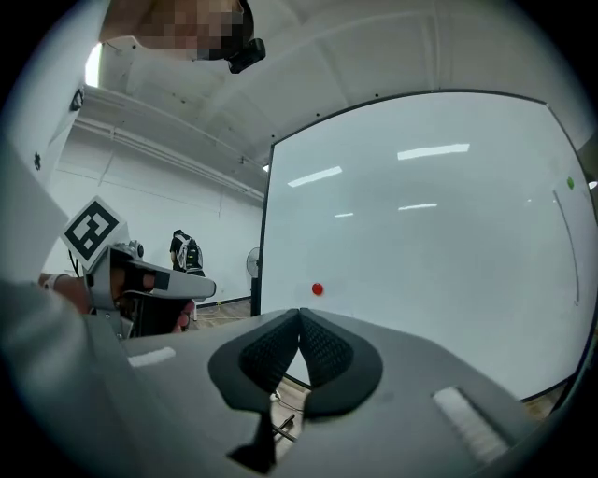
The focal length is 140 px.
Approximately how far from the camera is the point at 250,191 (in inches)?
132.12

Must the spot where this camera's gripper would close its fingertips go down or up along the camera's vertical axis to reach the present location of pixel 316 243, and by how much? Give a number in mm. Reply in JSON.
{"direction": "up", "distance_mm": 38}

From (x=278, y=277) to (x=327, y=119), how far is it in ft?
1.831

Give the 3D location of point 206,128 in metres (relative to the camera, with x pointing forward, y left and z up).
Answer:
(2.313, 2.017, 2.396)

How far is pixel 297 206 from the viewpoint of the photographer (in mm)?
419

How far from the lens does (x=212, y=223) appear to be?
298.3 cm

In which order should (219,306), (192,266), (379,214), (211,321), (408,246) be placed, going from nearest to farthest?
(408,246) → (379,214) → (192,266) → (211,321) → (219,306)

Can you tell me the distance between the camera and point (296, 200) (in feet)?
1.395

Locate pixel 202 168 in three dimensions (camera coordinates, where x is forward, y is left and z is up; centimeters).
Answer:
(234.9, 193.9, 138.6)

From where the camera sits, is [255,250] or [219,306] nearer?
[219,306]

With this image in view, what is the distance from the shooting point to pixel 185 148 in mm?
2052

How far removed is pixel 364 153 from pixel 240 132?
3.432 m

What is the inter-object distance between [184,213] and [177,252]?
4.394ft

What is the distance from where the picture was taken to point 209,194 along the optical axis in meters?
2.933

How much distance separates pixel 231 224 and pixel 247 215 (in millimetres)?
550

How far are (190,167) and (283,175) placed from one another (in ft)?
9.873

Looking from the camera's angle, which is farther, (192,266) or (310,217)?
(192,266)

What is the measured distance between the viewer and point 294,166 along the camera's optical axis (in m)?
0.451

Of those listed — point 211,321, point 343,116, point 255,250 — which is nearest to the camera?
point 343,116

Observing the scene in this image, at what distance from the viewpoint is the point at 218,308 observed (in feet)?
8.577

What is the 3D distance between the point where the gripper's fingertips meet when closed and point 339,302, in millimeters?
245

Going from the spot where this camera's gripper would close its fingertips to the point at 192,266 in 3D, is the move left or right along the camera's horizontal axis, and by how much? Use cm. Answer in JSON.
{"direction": "left", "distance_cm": 140.3}

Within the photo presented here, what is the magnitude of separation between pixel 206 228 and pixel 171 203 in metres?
0.922

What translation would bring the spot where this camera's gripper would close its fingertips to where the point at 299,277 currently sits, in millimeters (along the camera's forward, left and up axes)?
(274, -8, -58)

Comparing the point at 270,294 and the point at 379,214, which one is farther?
the point at 270,294

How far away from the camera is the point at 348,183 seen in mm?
337

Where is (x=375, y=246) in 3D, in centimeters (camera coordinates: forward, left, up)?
(28.2, -16.3, -1.8)
